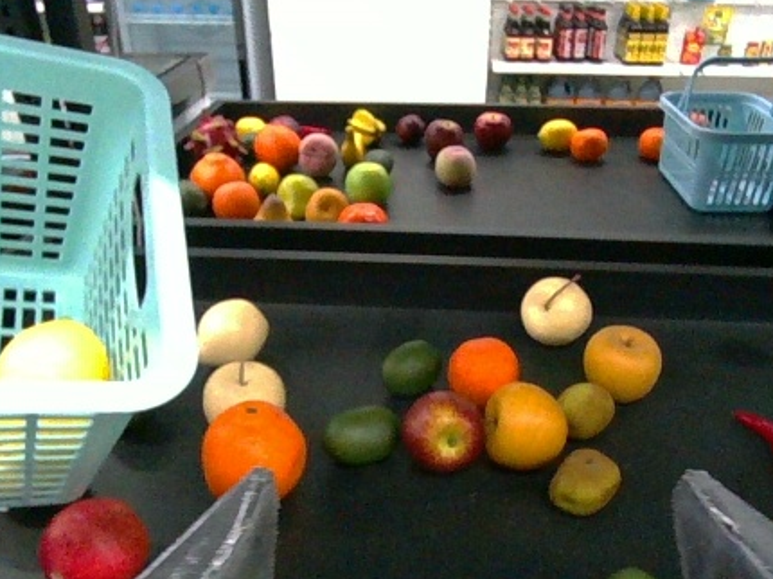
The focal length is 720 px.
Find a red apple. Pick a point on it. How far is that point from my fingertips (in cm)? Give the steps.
Where the fingertips would meet: at (468, 497), depth ≈ 10.0 cm
Red apple: at (444, 430), depth ≈ 67.5 cm
Forward = object depth − fingertip depth = 67.5 − 10.0 = 57.5 cm
Right of the fingertips ≈ 2.3 cm
Down from the fingertips ≈ 6.6 cm
Distance = √(forward² + right² + down²) = √(57.5² + 2.3² + 6.6²) = 57.9 cm
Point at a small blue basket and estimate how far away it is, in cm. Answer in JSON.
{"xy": [728, 150], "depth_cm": 131.4}
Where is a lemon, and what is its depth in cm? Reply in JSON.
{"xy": [53, 356], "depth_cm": 43.4}
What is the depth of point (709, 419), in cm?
77.6
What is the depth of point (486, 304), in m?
0.98
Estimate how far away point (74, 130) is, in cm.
52.1
